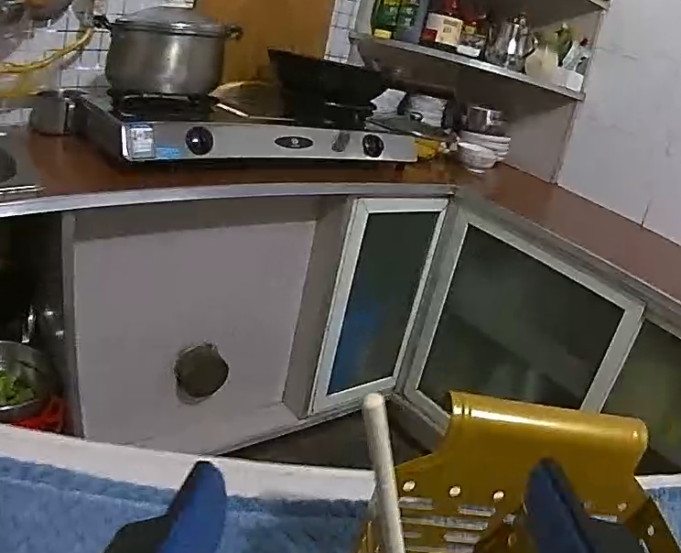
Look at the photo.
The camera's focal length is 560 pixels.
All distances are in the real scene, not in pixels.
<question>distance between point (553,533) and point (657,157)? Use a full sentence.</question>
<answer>Measured in 3D, the distance from point (553,533) to point (657,157) is 66.0 inches.</answer>
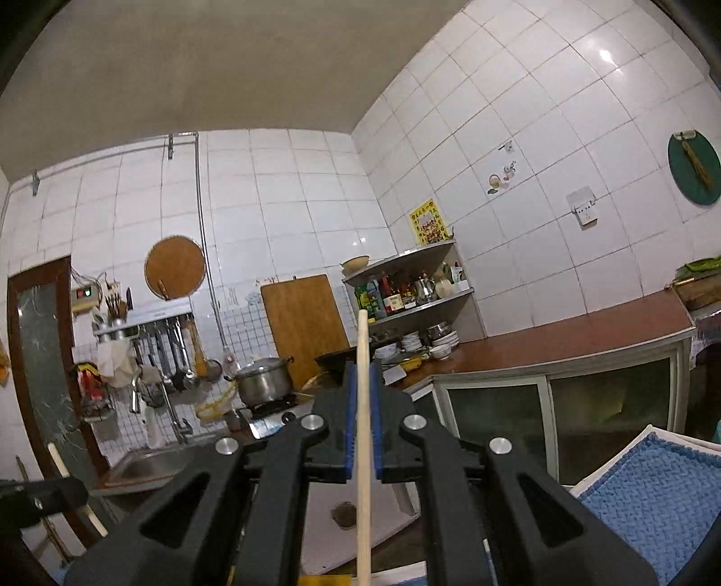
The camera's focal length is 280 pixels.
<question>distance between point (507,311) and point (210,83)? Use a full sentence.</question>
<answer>Measured in 3D, the distance from point (507,311) to point (210,83) is 89.8 inches.</answer>
